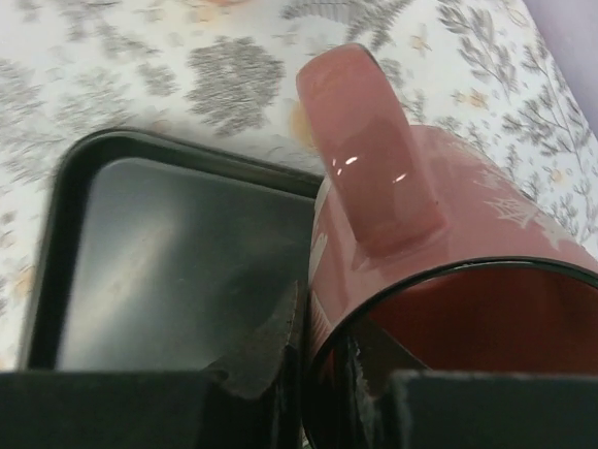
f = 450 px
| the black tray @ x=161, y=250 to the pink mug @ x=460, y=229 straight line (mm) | 229 |
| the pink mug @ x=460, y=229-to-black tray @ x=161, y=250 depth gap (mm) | 193 |
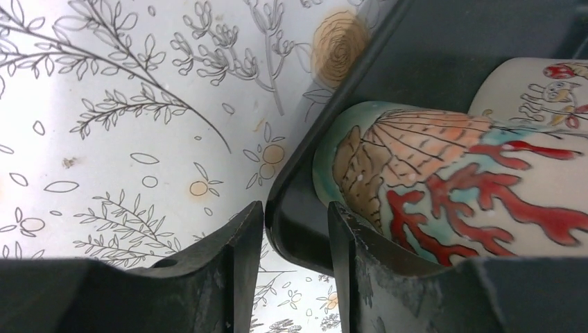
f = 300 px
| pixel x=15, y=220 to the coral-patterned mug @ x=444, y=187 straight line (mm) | 160 |
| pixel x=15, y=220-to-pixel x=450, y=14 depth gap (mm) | 73 |
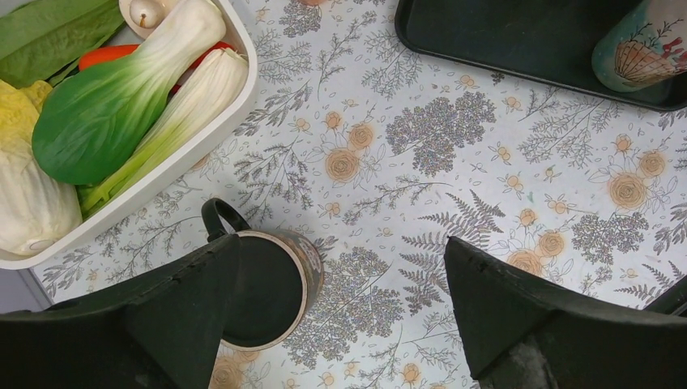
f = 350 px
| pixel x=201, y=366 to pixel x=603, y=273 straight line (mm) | 435 |
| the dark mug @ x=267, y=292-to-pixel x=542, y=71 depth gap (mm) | 112 |
